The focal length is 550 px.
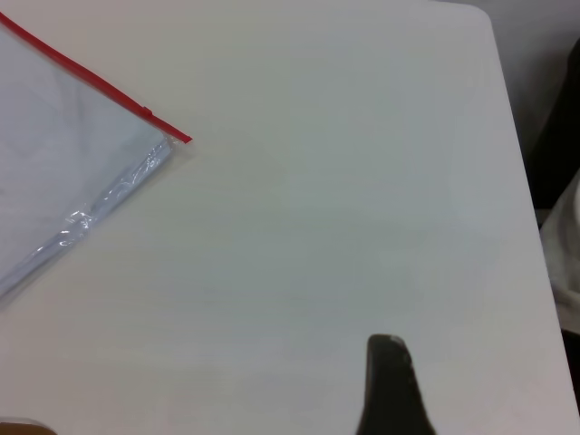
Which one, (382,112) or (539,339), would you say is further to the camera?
(382,112)

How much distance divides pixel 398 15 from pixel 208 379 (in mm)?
517

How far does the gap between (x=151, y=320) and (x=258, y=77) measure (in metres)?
0.312

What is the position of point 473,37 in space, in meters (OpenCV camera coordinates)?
(0.240, -0.235, 0.707)

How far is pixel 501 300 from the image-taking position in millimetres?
521

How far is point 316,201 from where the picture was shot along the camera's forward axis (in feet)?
1.835

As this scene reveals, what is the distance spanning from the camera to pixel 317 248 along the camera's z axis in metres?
0.532

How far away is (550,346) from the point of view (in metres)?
0.502

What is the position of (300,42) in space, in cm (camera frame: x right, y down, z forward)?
(1.9, -22.0, 67.8)

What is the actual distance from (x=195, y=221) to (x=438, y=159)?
0.888 feet

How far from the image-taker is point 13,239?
511 mm

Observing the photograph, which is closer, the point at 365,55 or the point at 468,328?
the point at 468,328

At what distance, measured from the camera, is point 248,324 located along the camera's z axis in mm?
487

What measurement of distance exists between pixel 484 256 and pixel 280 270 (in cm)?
20.2

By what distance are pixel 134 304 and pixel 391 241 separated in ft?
0.820

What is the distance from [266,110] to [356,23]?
0.190m

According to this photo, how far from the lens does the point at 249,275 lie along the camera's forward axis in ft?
1.676

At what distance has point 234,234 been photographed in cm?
53.2

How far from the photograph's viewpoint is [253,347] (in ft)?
1.563

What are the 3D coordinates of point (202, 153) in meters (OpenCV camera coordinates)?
(-0.086, -0.072, 0.578)
